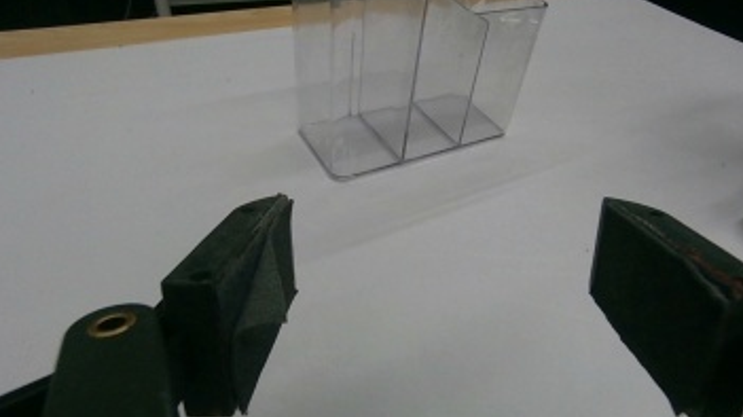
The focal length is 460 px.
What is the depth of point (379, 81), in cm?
22.3
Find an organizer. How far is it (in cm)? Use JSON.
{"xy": [415, 26], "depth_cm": 21.2}
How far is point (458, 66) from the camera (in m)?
0.242
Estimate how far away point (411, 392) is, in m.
0.170
